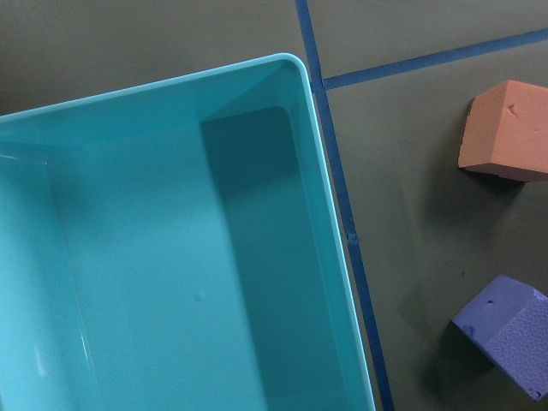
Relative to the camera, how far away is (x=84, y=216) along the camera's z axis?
1.142 feet

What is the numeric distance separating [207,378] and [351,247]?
6.76 inches

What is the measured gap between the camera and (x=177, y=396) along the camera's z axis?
35.4cm

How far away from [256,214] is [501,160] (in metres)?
0.192

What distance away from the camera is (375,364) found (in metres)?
0.349

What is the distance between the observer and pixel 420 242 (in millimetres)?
343

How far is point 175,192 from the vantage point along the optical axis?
345 mm

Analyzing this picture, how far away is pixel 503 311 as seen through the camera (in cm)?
30.3

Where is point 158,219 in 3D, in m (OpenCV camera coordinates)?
(-0.100, 0.011, 0.346)

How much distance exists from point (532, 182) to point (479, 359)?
159mm

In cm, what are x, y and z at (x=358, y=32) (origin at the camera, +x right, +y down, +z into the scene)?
(7.1, -14.7, 33.6)

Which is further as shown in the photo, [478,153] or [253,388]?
[253,388]

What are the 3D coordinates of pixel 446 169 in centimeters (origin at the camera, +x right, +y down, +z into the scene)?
(14.7, -3.2, 33.9)

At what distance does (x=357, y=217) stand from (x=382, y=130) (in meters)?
0.077

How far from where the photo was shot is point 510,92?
0.926ft

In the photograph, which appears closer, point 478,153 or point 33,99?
point 478,153

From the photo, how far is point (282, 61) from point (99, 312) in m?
0.266

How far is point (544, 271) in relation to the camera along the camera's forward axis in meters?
0.341

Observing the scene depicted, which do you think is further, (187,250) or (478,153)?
(187,250)

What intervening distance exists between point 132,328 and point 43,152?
0.554 ft

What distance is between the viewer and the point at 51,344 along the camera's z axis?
1.046 ft
